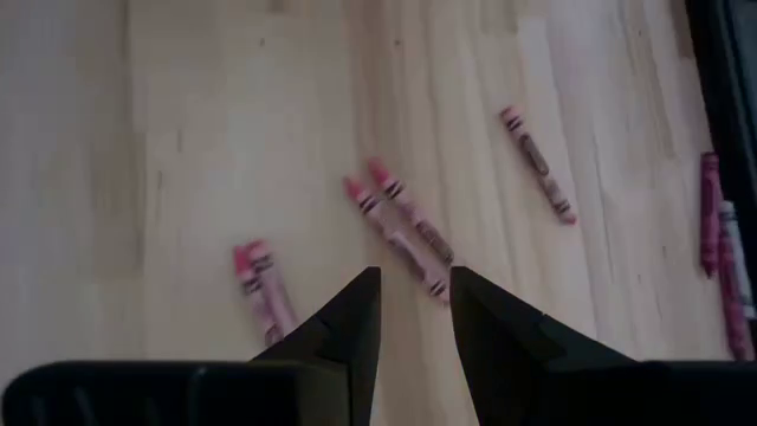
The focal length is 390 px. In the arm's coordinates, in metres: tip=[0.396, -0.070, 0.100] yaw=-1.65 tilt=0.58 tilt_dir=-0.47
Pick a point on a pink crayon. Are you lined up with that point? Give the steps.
Pink crayon: at (434, 279)
Spot straight below the gripper: (355, 280)
Gap right in the image ~ 0.046 m
Gap up in the image ~ 0.002 m
Image right, in the arm's axes = (cos(yaw), sin(yaw)) = (cos(-1.65), sin(-1.65)) = (-0.079, -0.997)
Image up, in the arm's axes = (-sin(yaw), cos(yaw)) = (0.997, -0.079)
Move = gap right * image right + gap up * image up = 0.046 * (-0.079, -0.997) + 0.002 * (0.997, -0.079) = (-0.002, -0.046) m
New position = tip + move = (0.396, -0.070) + (-0.002, -0.046) = (0.394, -0.116) m
Length of the move = sqrt((-0.002)**2 + (-0.046)**2) = 0.046 m
Lined up (within 0.02 m)? 0.046 >= 0.02, so no
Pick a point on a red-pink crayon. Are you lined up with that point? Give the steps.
Red-pink crayon: at (511, 117)
Spot straight below the gripper: (355, 280)
Gap right in the image ~ 0.098 m
Gap up in the image ~ 0.104 m
Image right, in the arm's axes = (cos(yaw), sin(yaw)) = (cos(-1.65), sin(-1.65)) = (-0.079, -0.997)
Image up, in the arm's axes = (-sin(yaw), cos(yaw)) = (0.997, -0.079)
Move = gap right * image right + gap up * image up = 0.098 * (-0.079, -0.997) + 0.104 * (0.997, -0.079) = (0.096, -0.106) m
New position = tip + move = (0.396, -0.070) + (0.096, -0.106) = (0.492, -0.176) m
Length of the move = sqrt(0.096**2 + (-0.106)**2) = 0.143 m
Lined up (within 0.02 m)? 0.143 >= 0.02, so no
